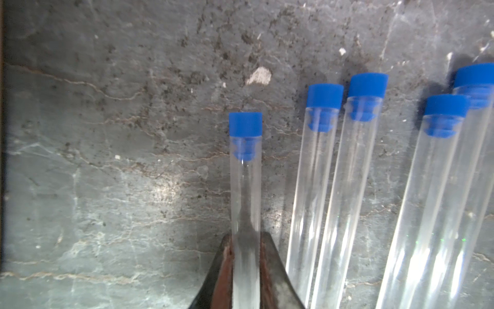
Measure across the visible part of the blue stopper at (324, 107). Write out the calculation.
Actual size ≈ 1.5 cm
Opposite edges: (306, 106), (339, 109)
Size in the image = √((339 − 306)² + (109 − 106)²) = 33 px
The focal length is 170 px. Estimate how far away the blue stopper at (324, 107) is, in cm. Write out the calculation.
Distance = focal length × actual size ÷ size in the image = 170 × 1.5 ÷ 33 = 7.7 cm
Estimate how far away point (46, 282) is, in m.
0.09
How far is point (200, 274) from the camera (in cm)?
9.8
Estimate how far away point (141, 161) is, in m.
0.09
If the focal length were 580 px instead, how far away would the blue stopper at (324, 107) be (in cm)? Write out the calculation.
Distance = focal length × actual size ÷ size in the image = 580 × 1.5 ÷ 33 = 26.4 cm
